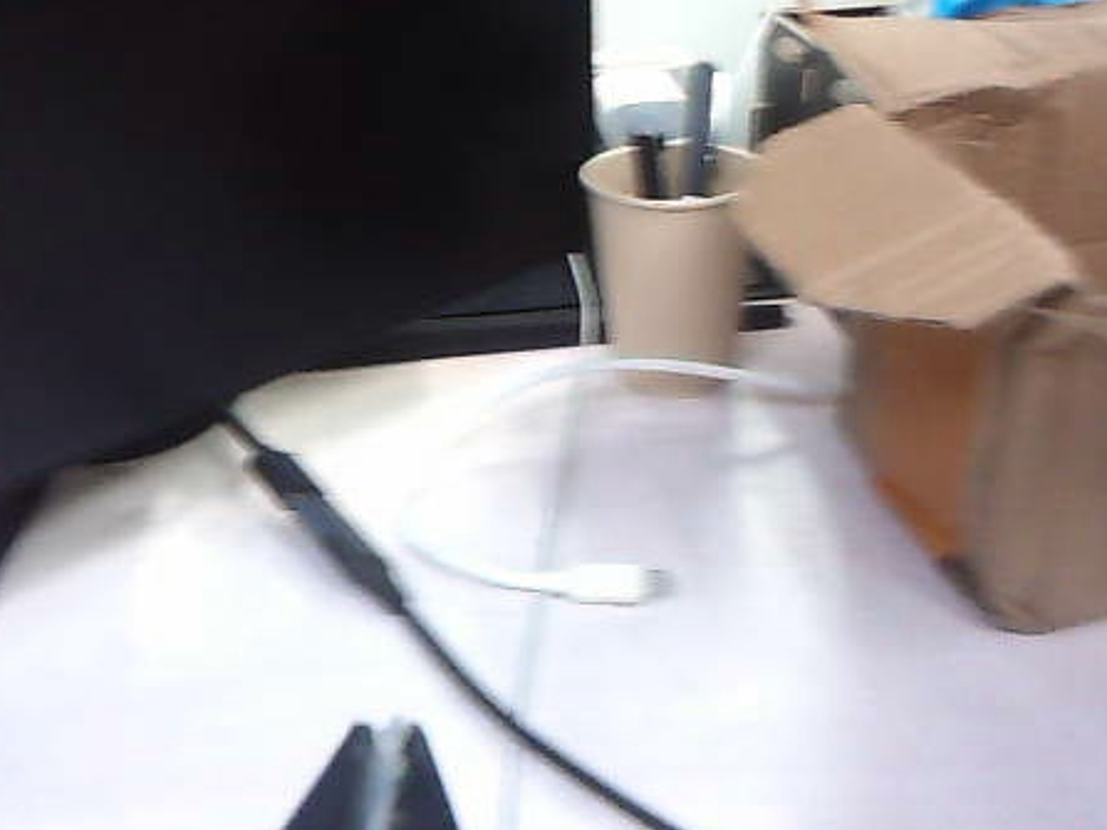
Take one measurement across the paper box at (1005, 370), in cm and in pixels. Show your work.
Real size ≈ 20.3 cm
Edges: (1005, 16), (1005, 625)
Apparent size = 625 - 16 = 609 px
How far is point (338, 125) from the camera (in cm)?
39.6
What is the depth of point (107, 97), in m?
0.339
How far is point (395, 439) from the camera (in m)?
0.461
